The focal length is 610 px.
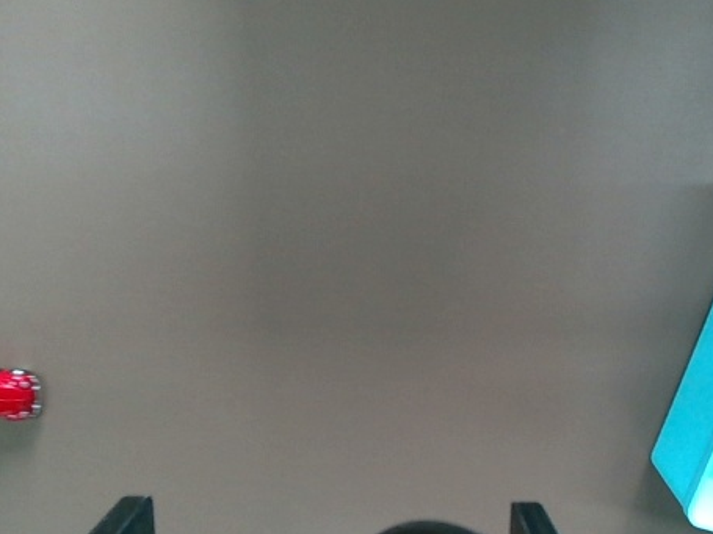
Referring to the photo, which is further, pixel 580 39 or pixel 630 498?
pixel 630 498

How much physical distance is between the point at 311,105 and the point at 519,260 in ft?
0.730

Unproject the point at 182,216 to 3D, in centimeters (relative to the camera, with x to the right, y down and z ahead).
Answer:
(-15.1, -4.3, 53.7)

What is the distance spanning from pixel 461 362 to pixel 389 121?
221 mm

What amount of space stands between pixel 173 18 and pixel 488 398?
42.6 centimetres

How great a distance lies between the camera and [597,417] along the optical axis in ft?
1.781

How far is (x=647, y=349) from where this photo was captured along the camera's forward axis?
53.2 cm

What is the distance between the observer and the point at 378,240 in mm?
530

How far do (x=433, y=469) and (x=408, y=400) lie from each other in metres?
0.072

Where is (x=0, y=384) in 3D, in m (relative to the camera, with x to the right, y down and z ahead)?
(-0.321, 0.107, 0.551)

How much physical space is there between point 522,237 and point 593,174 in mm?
79

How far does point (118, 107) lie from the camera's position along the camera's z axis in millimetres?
527

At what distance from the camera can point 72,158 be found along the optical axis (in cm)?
53.6

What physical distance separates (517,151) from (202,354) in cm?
33.1

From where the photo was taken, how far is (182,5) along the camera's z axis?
0.511m

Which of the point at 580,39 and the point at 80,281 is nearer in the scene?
the point at 580,39

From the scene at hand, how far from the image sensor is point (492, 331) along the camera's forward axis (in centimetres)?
53.6

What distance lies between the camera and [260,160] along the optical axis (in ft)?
1.725

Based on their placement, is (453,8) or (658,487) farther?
(658,487)

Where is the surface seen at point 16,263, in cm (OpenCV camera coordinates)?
(-30.5, -0.2, 55.3)

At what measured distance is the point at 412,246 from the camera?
1.737ft
